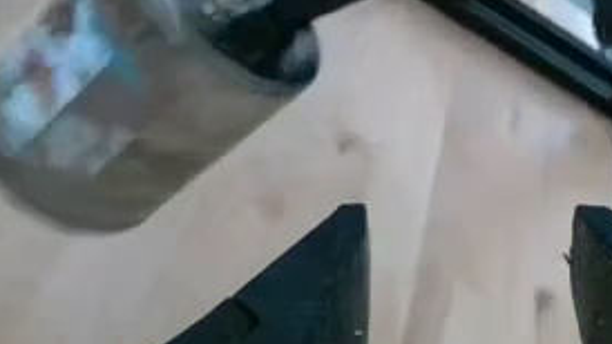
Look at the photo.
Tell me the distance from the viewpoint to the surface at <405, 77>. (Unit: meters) Roughly 0.580 m.
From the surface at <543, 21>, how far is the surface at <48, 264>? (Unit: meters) Roughly 0.534 m in a straight line.
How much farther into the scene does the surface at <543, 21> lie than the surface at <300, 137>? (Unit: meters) Around 0.215 m deeper.
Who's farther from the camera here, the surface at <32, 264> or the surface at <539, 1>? The surface at <539, 1>.
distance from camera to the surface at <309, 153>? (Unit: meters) Looks like 0.483 m.
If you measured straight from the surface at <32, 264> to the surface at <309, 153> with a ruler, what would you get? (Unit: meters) 0.187 m
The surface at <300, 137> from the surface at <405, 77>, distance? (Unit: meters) Approximately 0.135 m.
